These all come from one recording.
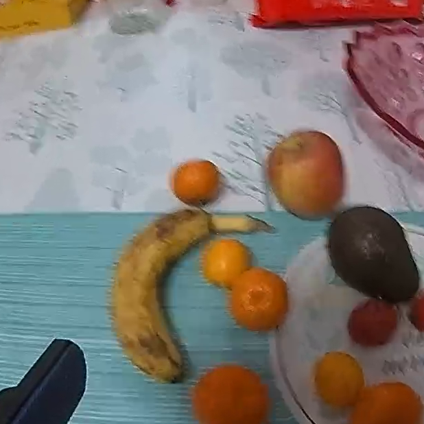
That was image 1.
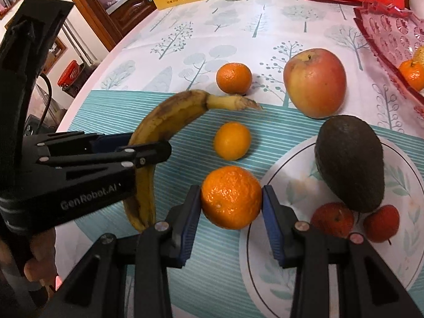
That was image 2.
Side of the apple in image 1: right.
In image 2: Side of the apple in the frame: right.
